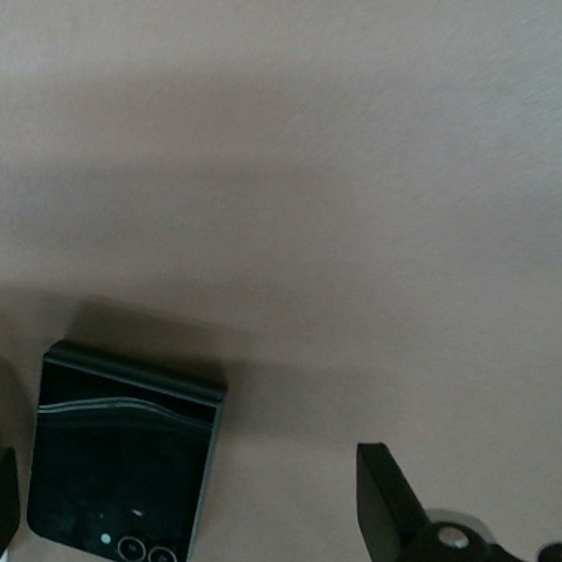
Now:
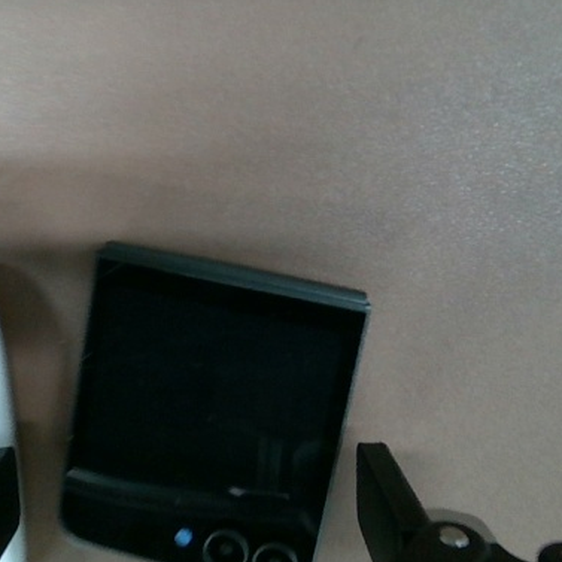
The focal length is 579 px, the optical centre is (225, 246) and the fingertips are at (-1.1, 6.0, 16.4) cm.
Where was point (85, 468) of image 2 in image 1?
[40, 493]
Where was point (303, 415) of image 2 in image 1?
[178, 467]
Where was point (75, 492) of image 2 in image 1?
[35, 507]
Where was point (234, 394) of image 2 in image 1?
[134, 452]
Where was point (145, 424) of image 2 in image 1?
[78, 467]
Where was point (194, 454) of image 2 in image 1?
[110, 488]
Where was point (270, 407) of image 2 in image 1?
[157, 462]
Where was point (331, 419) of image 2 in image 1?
[196, 472]
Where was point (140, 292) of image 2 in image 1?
[72, 384]
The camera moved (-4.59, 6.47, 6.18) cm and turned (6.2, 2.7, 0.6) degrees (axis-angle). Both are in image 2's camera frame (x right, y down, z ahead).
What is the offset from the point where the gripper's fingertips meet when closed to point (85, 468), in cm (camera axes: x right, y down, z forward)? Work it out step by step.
Match in image 1: (40, 493)
Lens distortion: small
Without the rotation = (40, 493) rotated by (-6.2, -2.7, -0.6) degrees = (1, 578)
Shift in y = 578 - 468 = 110 px
Pixels from centre = 578 - 246 = 332 px
Depth = (focal length × move down - pixels from centre × move ahead) / shift = (579 × 6.47 - 332 × 6.18) / 110 = (3746.13 - 2051.76) / 110 = 1694.37 / 110 = 15.4 cm
Right of the camera = (x - centre x) × depth / focal length = (85 - 225) × 15.4 / 579 = -3.7 cm
Down from the camera = (y - centre y) × depth / focal length = (468 - 246) × 15.4 / 579 = 5.9 cm
From the fingertips = (right, down, depth) - fingertips = (-3.7, 5.9, 15.4) - (-1.1, 6.0, 16.4) = (-2.6, -0.1, -1.0) cm
Would the fingertips close on that exact spot? maybe
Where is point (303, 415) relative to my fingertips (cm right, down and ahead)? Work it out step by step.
Match in image 1: (178, 467)
Lens distortion: small
Without the rotation = (178, 467) rotated by (-6.2, -2.7, -0.6) degrees = (150, 544)
Shift in x = 150 - 303 = -153 px
Pixels from centre = 150 - 225 = -75 px
Depth = (focal length × move right - pixels from centre × move ahead) / shift = (579 × (-4.59) - (-75) × 6.18) / (-153) = (-2657.61 - (-463.5)) / (-153) = -2194.11 / (-153) = 14.3 cm
Right of the camera = (x - centre x) × depth / focal length = (303 - 225) × 14.3 / 579 = 1.9 cm
Down from the camera = (y - centre y) × depth / focal length = (415 - 246) × 14.3 / 579 = 4.2 cm
From the fingertips = (right, down, depth) - fingertips = (1.9, 4.2, 14.3) - (-1.1, 6.0, 16.4) = (3.0, -1.8, -2.1) cm
Would the fingertips close on that exact spot? no
